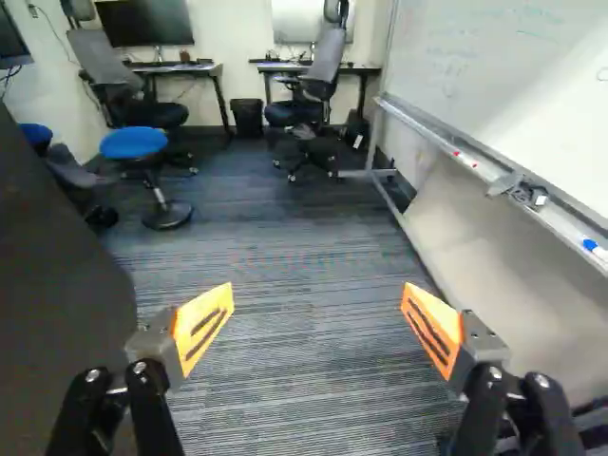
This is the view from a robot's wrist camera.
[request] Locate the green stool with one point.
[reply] I can't find the green stool in this picture.
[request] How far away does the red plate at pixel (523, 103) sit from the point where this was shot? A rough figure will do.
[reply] I don't see a red plate.
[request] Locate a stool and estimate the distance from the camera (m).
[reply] (133, 142), 1.2m
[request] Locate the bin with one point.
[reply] (248, 116)
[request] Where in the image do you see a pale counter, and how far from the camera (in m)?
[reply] There isn't a pale counter in this view.
